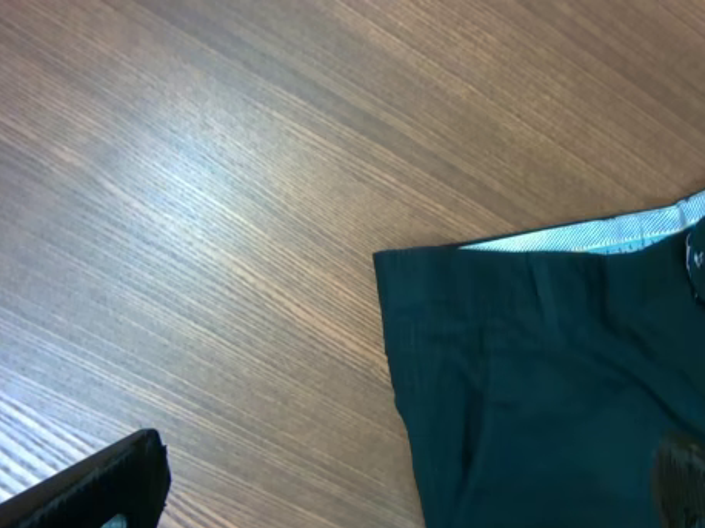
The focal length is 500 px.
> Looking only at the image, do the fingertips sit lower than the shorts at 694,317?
yes
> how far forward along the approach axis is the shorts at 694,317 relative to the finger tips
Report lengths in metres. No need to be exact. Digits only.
0.24
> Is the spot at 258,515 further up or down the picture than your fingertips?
down
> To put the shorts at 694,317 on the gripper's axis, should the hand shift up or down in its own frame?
down
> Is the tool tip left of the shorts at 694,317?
yes
